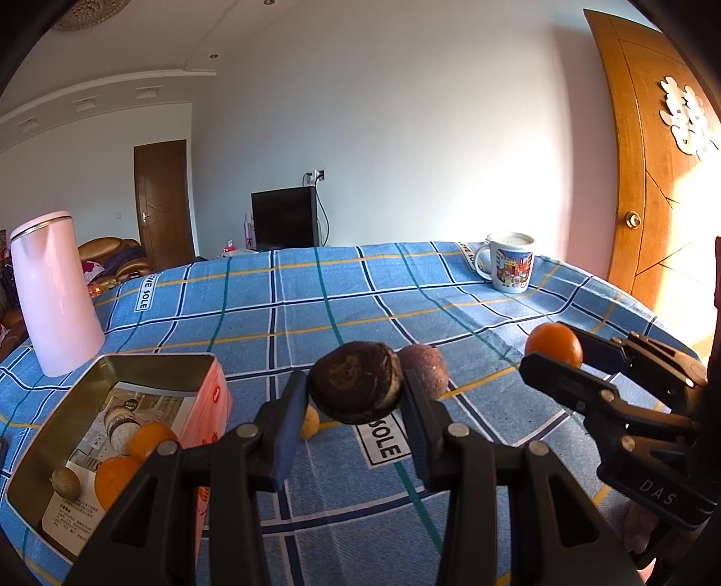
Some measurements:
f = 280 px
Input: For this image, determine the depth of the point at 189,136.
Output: 3143 mm
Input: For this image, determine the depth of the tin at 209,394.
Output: 170 mm
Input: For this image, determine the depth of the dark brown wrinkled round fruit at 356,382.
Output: 105 mm
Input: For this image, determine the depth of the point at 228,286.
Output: 407 mm
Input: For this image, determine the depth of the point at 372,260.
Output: 476 mm
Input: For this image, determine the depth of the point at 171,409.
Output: 196 mm
